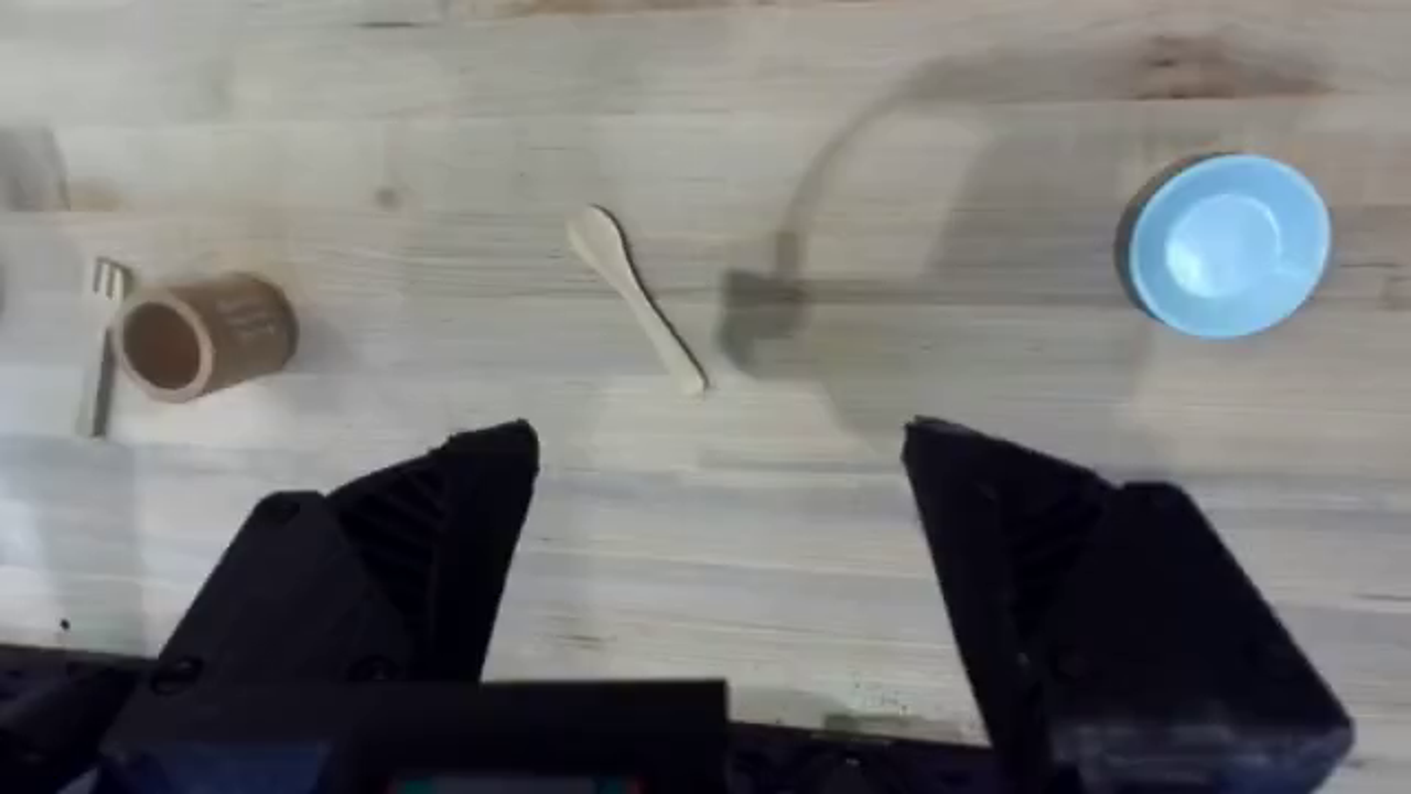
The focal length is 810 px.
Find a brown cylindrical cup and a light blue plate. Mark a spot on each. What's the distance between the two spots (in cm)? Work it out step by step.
Brown cylindrical cup: pixel (203, 334), depth ≈ 39.7 cm
Light blue plate: pixel (1231, 230), depth ≈ 35.6 cm
Difference across the image ≈ 48.2 cm
Depth difference = 39.7 - 35.6 = 4.1 cm
Distance = √(difference across the image² + depth difference²) = √(48.2² + 4.1²) = 48.4 cm
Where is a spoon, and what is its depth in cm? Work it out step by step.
Location: (596, 232)
Edge pixels: (578, 214), (704, 382)
Span in the image = √((704 - 578)² + (382 - 214)²) = 210 px
Actual span ≈ 10.6 cm
Distance = focal length × actual span / span in the image = 810 × 10.6 / 210 = 40.9 cm
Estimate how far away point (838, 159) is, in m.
0.382
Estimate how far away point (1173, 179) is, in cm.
35.2
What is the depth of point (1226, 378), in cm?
37.7
